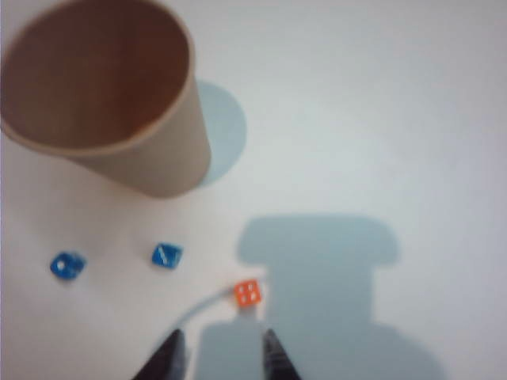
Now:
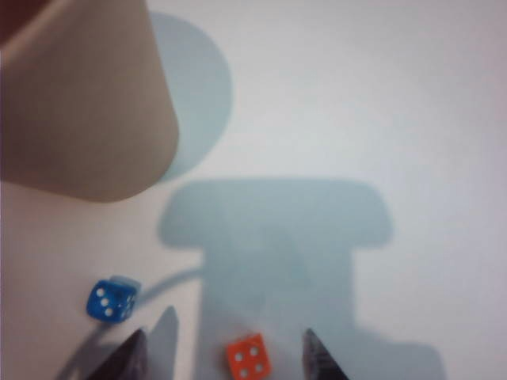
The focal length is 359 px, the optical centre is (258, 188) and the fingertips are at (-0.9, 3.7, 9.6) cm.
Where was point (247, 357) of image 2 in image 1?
[246, 290]
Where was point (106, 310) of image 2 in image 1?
[164, 260]
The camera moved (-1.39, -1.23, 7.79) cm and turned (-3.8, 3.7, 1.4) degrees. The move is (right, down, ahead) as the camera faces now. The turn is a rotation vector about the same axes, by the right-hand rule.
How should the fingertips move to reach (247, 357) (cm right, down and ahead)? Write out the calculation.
Same point in image 1: (246, 290)
Lens distortion: small
Corrected for the turn = (246, 290) rotated by (3.8, -3.7, -1.4) degrees = (225, 266)
Disparity in y = 266 − 357 = -91 px
Pixels from centre = 266 − 188 = 78 px
Depth = (focal length × move down − pixels from centre × move ahead) / disparity = (359 × (-1.23) − 78 × 7.79) / (-91) = (-441.57 − 607.62) / (-91) = -1049.19 / (-91) = 11.5 cm
Right of the camera = (x − centre x) × depth / focal length = (247 − 258) × 11.5 / 359 = -0.4 cm
Down from the camera = (y − centre y) × depth / focal length = (357 − 188) × 11.5 / 359 = 5.4 cm
From the fingertips = (right, down, depth) − fingertips = (-0.4, 5.4, 11.5) − (-0.9, 3.7, 9.6) = (0.5, 1.7, 1.9) cm
If I closed now, would that point be between the fingertips? no
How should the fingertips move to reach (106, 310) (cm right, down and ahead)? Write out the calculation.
Same point in image 1: (164, 260)
Lens distortion: small
Corrected for the turn = (164, 260) rotated by (3.8, -3.7, -1.4) degrees = (142, 239)
Disparity in y = 239 − 310 = -71 px
Pixels from centre = 239 − 188 = 51 px
Depth = (focal length × move down − pixels from centre × move ahead) / disparity = (359 × (-1.23) − 51 × 7.79) / (-71) = (-441.57 − 397.29) / (-71) = -838.86 / (-71) = 11.8 cm
Right of the camera = (x − centre x) × depth / focal length = (106 − 258) × 11.8 / 359 = -5.0 cm
Down from the camera = (y − centre y) × depth / focal length = (310 − 188) × 11.8 / 359 = 4.0 cm
From the fingertips = (right, down, depth) − fingertips = (-5.0, 4.0, 11.8) − (-0.9, 3.7, 9.6) = (-4.1, 0.3, 2.2) cm
If I closed now, would that point be between the fingertips? no
